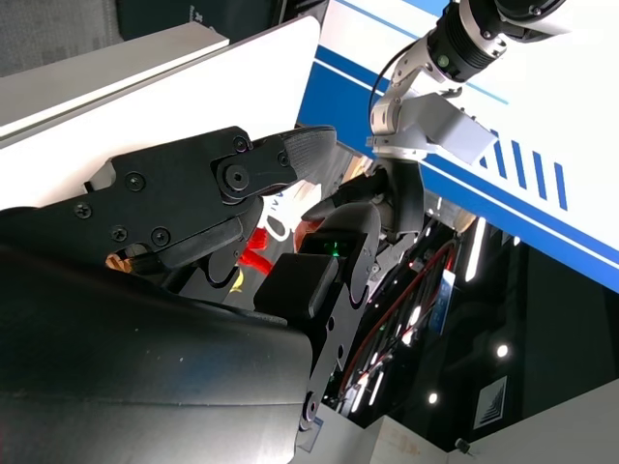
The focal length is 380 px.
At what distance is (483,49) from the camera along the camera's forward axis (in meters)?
0.358

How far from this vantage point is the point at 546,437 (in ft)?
7.621

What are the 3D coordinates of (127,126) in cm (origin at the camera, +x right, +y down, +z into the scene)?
(-14.8, -8.7, 30.4)

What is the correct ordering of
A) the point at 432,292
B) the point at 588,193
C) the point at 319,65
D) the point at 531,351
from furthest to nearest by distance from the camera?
the point at 432,292 > the point at 531,351 > the point at 319,65 > the point at 588,193

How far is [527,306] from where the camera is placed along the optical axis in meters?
3.438

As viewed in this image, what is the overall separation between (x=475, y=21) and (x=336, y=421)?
126.13 inches

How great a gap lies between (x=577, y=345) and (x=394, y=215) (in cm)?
304.3

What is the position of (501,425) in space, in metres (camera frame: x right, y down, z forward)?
(1.417, 1.432, 2.823)

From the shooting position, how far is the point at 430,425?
351.5cm

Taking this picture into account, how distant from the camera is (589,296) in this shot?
114.48 inches

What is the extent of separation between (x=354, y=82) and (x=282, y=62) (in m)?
0.733

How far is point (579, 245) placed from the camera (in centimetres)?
110.6

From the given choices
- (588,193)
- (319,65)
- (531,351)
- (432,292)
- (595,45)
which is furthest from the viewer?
(432,292)

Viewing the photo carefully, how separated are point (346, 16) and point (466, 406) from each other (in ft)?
10.879

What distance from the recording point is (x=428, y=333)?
4505 mm

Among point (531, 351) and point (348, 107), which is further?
point (531, 351)

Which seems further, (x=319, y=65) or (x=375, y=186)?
(x=319, y=65)

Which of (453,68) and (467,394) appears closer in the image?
(453,68)

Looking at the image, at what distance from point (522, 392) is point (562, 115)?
8.581 feet

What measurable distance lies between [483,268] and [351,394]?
2.186 metres

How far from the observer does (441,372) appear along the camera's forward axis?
154.31 inches

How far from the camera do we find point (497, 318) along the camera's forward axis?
146.03 inches

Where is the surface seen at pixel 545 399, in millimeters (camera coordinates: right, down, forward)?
(1634, 1154, 2634)
